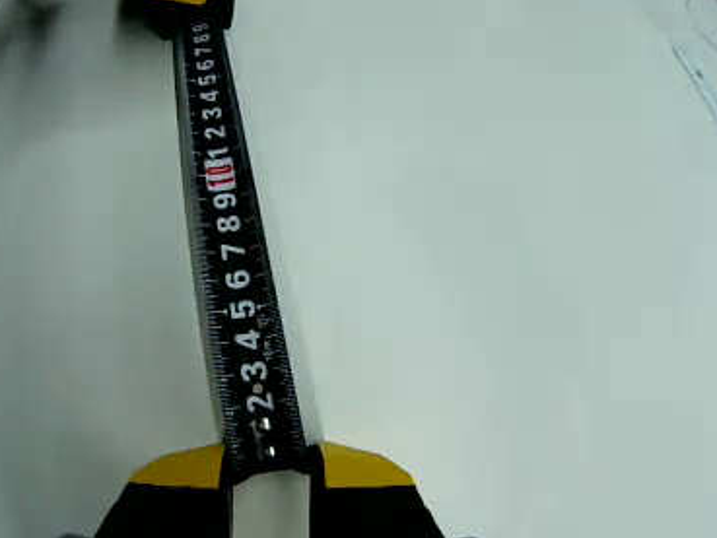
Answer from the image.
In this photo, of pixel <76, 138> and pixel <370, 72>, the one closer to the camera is pixel <76, 138>.
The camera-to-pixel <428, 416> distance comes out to 142 mm.
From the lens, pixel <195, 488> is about 77 mm away.
